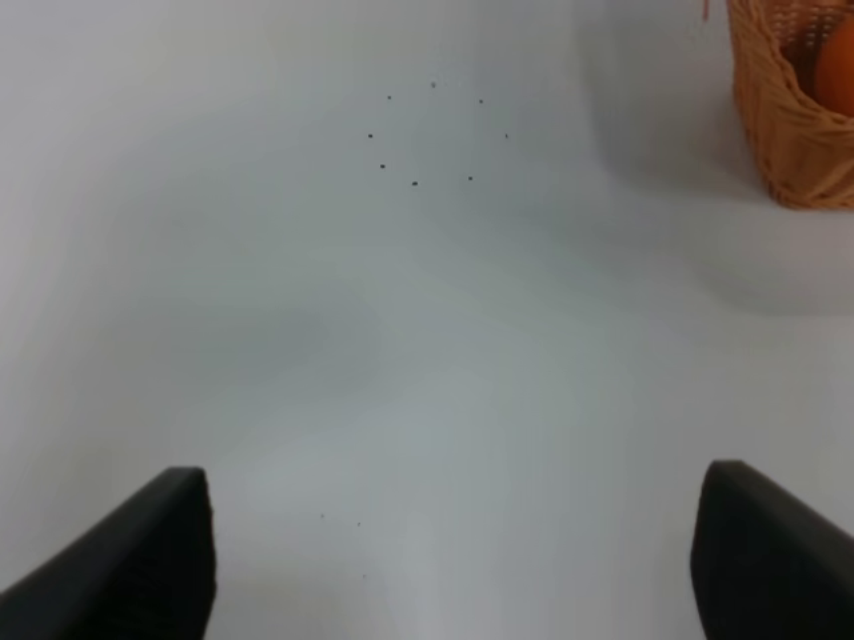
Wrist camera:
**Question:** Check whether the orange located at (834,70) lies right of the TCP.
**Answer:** Yes.

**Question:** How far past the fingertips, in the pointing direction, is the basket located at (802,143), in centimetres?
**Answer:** 31.9 centimetres.

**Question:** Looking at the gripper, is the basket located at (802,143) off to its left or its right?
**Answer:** Right.

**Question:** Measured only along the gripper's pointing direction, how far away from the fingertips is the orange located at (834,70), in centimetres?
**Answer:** 37.8 centimetres.

